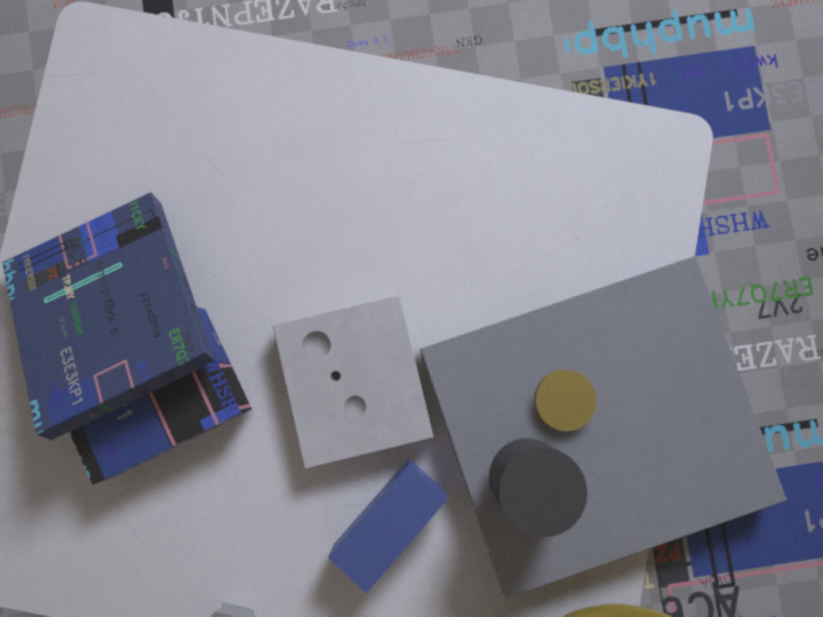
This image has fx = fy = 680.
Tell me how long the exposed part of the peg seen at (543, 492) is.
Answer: 4.8 centimeters
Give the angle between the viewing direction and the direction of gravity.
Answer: 5 degrees
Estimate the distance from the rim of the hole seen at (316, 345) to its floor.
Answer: 0.6 centimeters
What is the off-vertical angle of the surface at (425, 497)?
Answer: 90 degrees
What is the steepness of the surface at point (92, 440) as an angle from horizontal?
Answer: 0 degrees
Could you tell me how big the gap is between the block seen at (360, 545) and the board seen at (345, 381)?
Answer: 1.1 centimeters
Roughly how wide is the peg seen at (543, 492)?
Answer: 4.6 centimeters
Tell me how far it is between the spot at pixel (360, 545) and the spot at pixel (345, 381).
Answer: 9.5 centimeters
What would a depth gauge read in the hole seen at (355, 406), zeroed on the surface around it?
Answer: 0.5 centimeters
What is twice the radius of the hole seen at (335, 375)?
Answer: 0.6 centimeters
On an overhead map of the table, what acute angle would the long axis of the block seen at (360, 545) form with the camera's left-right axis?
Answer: 48 degrees
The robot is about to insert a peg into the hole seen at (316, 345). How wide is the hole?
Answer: 1.7 centimeters
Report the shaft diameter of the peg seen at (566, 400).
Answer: 3.6 centimeters
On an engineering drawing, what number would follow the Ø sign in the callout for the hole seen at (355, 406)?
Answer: 1.3 centimeters
